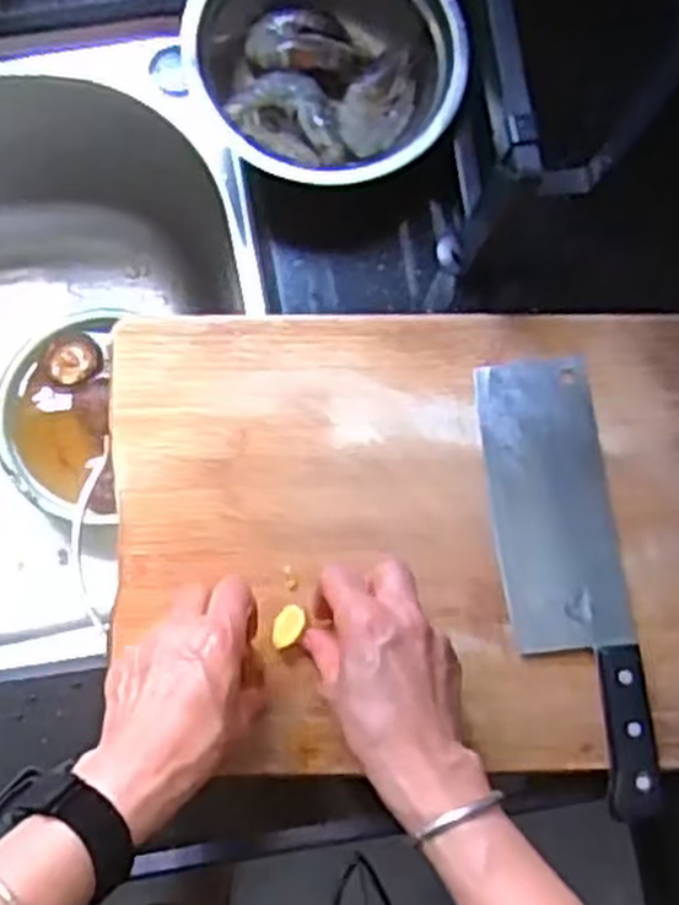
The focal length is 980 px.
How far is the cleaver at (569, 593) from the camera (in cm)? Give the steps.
Edge pixels: (533, 359), (623, 821)
Physical size ≈ 27.2 cm
Size in the image = sqrt((623 - 533)^2 + (821 - 359)^2) = 471 px
Depth = focal length * physical size / size in the image = 980 * 27.2 / 471 = 56.6 cm
